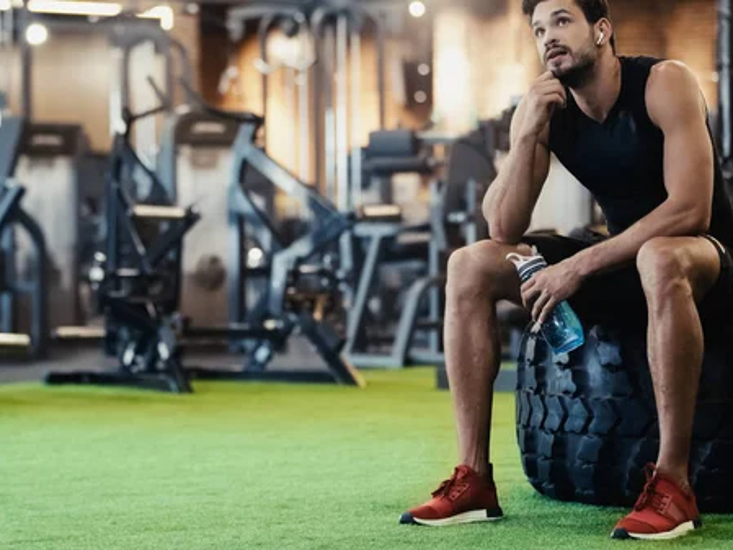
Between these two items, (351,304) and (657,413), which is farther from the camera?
(351,304)

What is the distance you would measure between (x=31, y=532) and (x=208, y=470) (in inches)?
40.5

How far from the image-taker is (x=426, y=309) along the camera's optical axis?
419 inches

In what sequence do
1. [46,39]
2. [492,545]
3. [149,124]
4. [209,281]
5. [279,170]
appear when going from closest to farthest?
[492,545], [279,170], [209,281], [149,124], [46,39]

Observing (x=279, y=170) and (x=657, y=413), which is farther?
(x=279, y=170)

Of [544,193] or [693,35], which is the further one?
[693,35]

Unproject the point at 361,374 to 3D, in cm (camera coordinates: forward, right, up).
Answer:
(759, -2, -45)

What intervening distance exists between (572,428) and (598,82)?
2.17 feet

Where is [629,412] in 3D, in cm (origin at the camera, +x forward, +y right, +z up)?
(310, 48, -25)

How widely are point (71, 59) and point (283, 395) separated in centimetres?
1021

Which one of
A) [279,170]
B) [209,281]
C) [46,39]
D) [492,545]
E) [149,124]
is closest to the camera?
[492,545]

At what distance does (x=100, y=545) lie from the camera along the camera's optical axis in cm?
274

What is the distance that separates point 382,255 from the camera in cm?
894

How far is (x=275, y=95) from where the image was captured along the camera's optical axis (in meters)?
16.0

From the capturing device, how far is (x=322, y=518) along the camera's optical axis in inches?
121

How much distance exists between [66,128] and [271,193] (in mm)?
1398

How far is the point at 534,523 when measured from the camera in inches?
117

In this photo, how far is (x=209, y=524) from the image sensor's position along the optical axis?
299 cm

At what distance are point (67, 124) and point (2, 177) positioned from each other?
3.55 feet

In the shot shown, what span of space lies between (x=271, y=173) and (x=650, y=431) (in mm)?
4730

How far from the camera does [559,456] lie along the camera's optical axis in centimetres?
324

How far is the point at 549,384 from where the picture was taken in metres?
3.25

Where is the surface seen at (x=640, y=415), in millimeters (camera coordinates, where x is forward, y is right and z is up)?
(3089, 502, -257)
